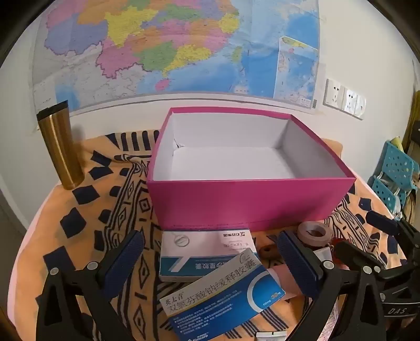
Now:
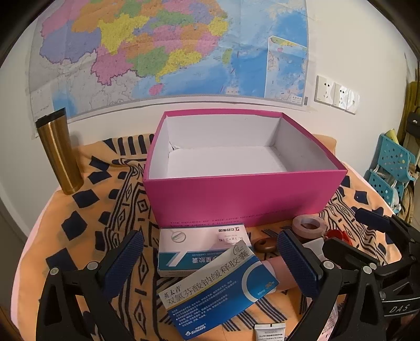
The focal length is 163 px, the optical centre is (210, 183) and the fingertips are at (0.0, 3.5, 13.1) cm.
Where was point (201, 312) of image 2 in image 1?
[204, 321]
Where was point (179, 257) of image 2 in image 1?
[181, 262]
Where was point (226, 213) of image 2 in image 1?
[232, 218]
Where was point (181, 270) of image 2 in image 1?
[184, 275]
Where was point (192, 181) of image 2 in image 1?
[197, 184]
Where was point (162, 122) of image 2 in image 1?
[167, 119]
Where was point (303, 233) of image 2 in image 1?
[309, 240]
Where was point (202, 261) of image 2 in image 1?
[205, 267]
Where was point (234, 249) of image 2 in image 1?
[241, 257]
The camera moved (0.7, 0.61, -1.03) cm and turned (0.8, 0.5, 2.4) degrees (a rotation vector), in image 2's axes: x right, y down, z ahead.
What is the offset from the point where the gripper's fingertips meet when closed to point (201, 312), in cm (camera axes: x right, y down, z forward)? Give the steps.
In image 1: (204, 321)
Lens distortion: too large to triangulate
Estimated depth ≈ 11.8 cm
Right of the camera ≈ -0.8 cm
Down from the camera ≈ 12.3 cm
From the fingertips = (right, down, depth) - fingertips = (-0.8, 12.3, 11.8) - (0.0, 3.5, 13.1) = (-0.8, 8.8, -1.3) cm
If I closed now, would that point be between the fingertips? no
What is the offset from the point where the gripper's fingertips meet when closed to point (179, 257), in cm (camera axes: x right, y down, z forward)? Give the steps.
In image 1: (181, 262)
Lens distortion: small
Corrected for the turn = (181, 262) rotated by (-0.8, -0.5, -2.4) degrees = (183, 266)
Parallax in y = 266 - 257 = 9 px, too small to triangulate
Estimated depth ≈ 17.9 cm
Right of the camera ≈ -3.8 cm
Down from the camera ≈ 8.9 cm
From the fingertips = (right, down, depth) - fingertips = (-3.8, 8.9, 17.9) - (0.0, 3.5, 13.1) = (-3.8, 5.4, 4.8) cm
If I closed now, would that point be between the fingertips? no
